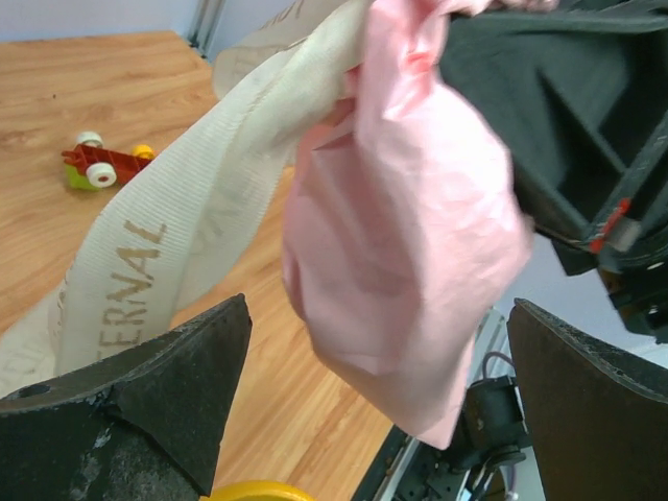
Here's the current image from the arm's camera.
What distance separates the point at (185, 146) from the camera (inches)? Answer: 4 inches
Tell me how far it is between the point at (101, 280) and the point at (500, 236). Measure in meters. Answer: 0.09 meters
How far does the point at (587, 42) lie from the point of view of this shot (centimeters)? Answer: 11 centimeters
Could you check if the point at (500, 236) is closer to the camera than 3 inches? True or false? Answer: false
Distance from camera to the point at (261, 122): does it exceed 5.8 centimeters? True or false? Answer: true
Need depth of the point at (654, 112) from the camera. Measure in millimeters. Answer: 127 millimeters
